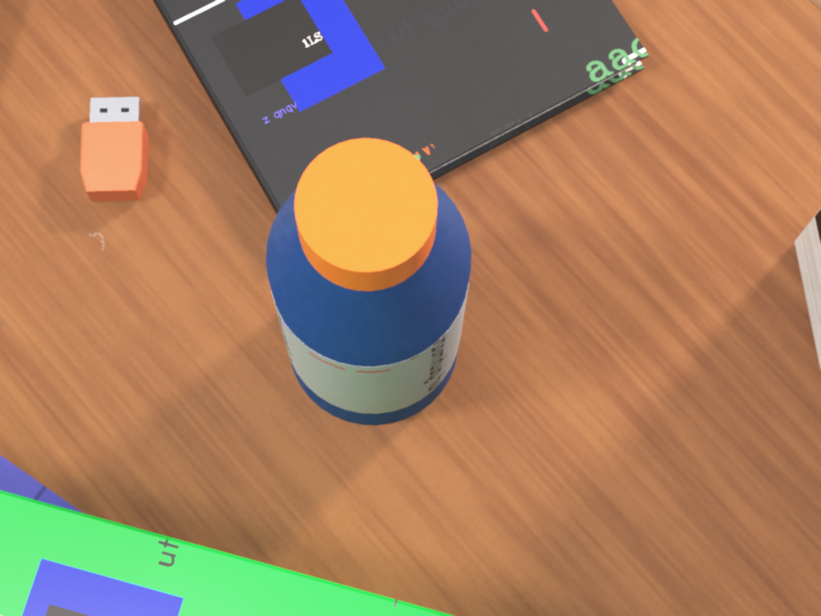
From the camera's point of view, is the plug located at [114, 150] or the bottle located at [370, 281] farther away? plug
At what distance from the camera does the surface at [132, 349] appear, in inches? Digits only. 16.0
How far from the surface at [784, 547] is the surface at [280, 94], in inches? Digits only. 7.5
